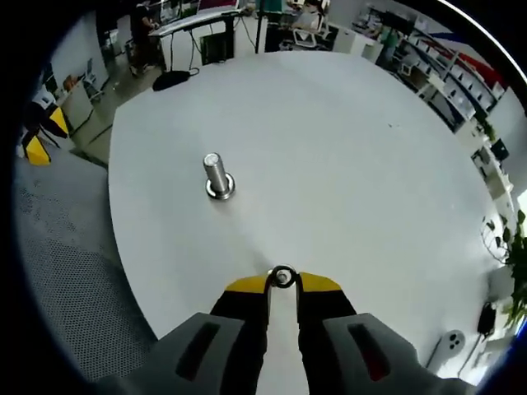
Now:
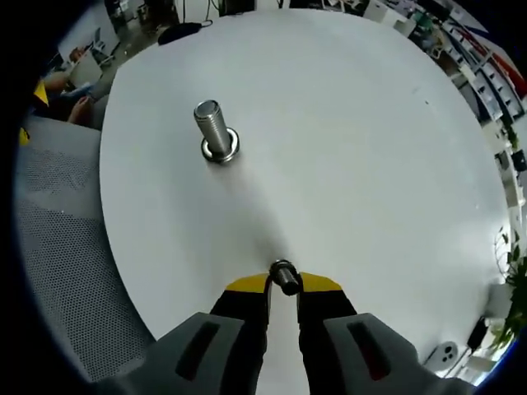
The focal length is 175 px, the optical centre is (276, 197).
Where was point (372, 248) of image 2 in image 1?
[350, 256]
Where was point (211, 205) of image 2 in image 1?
[216, 233]
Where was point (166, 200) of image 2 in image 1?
[177, 231]
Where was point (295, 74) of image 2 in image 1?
[274, 119]
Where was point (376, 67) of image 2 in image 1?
[344, 100]
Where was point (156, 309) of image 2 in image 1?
[171, 325]
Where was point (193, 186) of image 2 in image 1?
[200, 219]
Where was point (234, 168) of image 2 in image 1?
[232, 203]
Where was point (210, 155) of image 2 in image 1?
[213, 194]
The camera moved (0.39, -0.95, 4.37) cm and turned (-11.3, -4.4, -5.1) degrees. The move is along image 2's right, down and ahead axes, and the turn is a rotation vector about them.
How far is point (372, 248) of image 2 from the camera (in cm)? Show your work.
Match in image 1: (350, 256)
Lens distortion: too large to triangulate
Depth by eye ≈ 15.0 cm
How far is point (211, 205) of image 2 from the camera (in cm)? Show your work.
Match in image 1: (216, 233)
Lens distortion: small
Corrected for the turn = (216, 233) rotated by (11.3, 4.4, 5.1) degrees = (230, 193)
Shift in x = 230 − 211 = 19 px
Pixels from centre = 230 − 276 = -46 px
Depth = (focal length × move right − pixels from centre × move ahead) ÷ shift = (175 × 0.39 − (-46) × 4.37) ÷ 19 = (68.25 − (-201.02)) ÷ 19 = 269.27 ÷ 19 = 14.2 cm
